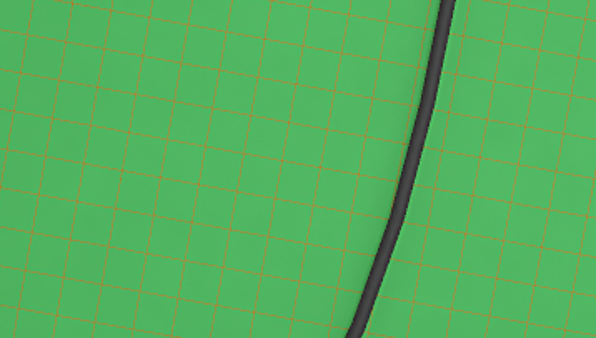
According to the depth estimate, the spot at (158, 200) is 51.9 centimeters from the camera.
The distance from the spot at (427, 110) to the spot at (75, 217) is 10.1 centimeters.
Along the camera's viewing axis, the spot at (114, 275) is 52.2 centimeters out.
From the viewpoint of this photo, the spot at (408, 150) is 51.3 centimeters away.
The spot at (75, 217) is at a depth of 52.1 centimeters.
